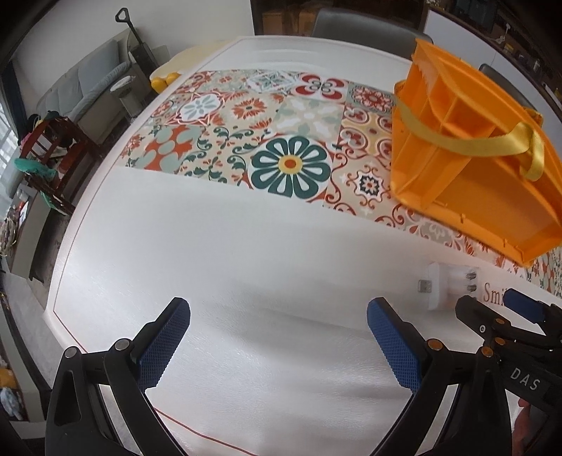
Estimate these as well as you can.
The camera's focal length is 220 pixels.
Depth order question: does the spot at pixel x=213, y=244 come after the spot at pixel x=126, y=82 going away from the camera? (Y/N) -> N.
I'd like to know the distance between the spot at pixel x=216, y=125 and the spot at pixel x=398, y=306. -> 31.8cm.
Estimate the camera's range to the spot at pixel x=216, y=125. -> 27.1cm.
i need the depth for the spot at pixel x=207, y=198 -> 22.5cm.
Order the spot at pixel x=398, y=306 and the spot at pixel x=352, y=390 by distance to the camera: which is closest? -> The spot at pixel x=352, y=390.
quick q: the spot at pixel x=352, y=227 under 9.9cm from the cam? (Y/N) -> N.
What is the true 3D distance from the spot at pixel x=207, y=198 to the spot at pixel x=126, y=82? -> 158.4cm.
